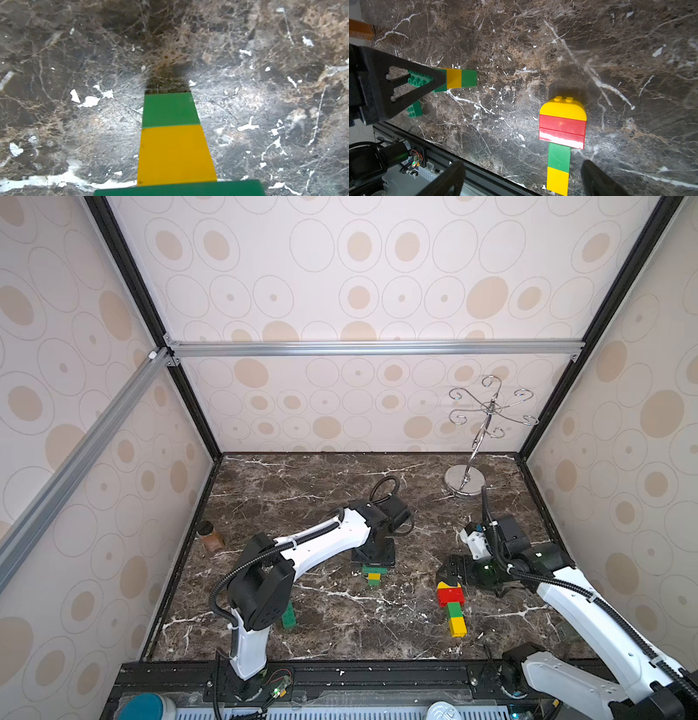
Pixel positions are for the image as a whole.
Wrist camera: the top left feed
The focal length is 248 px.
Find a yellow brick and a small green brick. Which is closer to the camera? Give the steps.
Yellow brick: at (173, 154), depth ≈ 11.2 cm
Small green brick: at (170, 109), depth ≈ 14.7 cm
Comparison: 11.2 < 14.7
Answer: yellow brick
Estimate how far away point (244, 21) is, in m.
0.15
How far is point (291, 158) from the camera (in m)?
0.19
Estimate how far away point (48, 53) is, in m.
0.15
